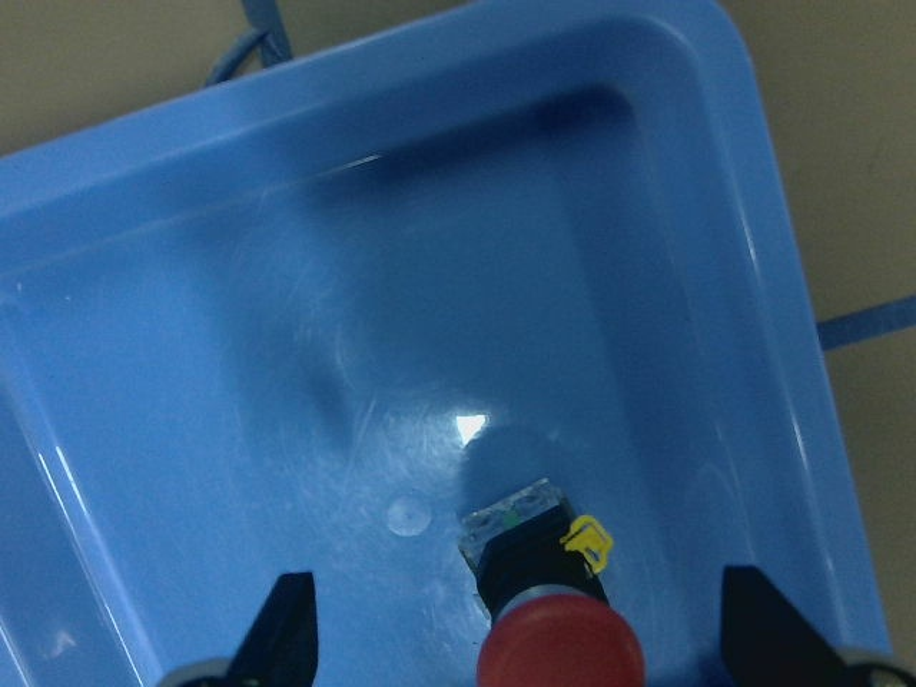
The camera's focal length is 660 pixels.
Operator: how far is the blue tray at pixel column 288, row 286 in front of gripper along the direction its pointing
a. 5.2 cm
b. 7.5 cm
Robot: a
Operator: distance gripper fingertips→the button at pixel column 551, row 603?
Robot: 1.4 cm.
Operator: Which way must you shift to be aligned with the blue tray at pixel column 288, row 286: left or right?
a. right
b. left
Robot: b
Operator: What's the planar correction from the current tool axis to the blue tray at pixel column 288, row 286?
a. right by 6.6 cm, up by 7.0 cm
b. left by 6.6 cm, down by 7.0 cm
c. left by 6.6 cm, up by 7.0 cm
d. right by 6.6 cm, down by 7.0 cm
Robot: c
